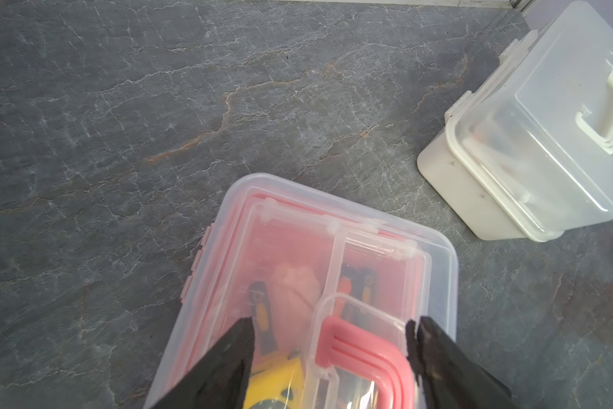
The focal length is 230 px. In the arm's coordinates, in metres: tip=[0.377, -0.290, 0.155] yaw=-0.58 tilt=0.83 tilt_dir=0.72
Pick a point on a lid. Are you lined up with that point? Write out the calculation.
Lid: pixel (552, 132)
Spot straight below the gripper: (289, 303)
Gap right in the picture ≈ 0.196 m
Gap up in the picture ≈ 0.128 m
Picture right, in the arm's axes = (cos(yaw), sin(yaw)) = (cos(-0.58), sin(-0.58)) = (0.836, -0.548)
Picture up, in the arm's axes = (-sin(yaw), cos(yaw)) = (0.548, 0.836)
Move = gap right × picture right + gap up × picture up = 0.196 × (0.836, -0.548) + 0.128 × (0.548, 0.836) = (0.234, 0.000) m
Goal = tip + move = (0.377, -0.290) + (0.234, 0.000) = (0.611, -0.290) m
Length of the move = √(0.234² + 0.000²) = 0.234 m
Lined up (within 0.02 m)? 0.234 ≥ 0.02, so no
